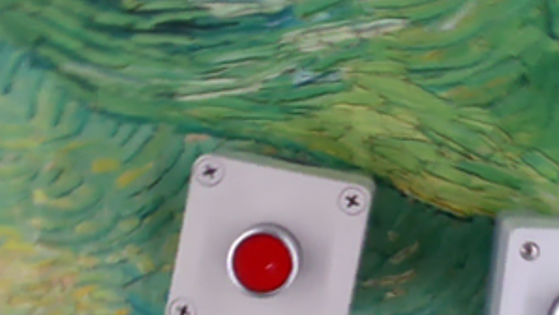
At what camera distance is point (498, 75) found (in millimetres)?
414

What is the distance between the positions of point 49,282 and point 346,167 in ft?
0.54

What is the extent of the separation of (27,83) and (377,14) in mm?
183

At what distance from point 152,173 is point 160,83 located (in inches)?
1.82

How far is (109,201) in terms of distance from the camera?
0.45 m

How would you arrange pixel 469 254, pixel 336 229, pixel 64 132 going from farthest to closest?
pixel 64 132 > pixel 469 254 > pixel 336 229

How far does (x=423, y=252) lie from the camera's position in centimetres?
42.5

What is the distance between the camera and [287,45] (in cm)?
43.2

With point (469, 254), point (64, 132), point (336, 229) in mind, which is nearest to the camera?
point (336, 229)

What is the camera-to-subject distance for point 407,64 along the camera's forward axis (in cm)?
42.2

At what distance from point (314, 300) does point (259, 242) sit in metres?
0.04

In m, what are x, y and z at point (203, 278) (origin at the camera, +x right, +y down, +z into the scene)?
(-0.031, 0.051, 0.362)

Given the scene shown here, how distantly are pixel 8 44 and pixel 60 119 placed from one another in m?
0.05

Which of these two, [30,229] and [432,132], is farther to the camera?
[30,229]

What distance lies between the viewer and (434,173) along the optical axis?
1.384ft

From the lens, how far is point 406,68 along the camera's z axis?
0.42 meters

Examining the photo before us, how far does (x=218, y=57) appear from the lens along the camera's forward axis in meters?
0.44

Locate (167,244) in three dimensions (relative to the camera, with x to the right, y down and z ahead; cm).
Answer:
(-5.7, 4.5, 44.8)

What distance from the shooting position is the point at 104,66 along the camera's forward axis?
17.72 inches

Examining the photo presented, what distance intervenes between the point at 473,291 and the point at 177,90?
0.18 meters

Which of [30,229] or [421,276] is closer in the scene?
[421,276]

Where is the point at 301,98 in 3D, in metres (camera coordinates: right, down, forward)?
(0.011, -0.030, 0.432)
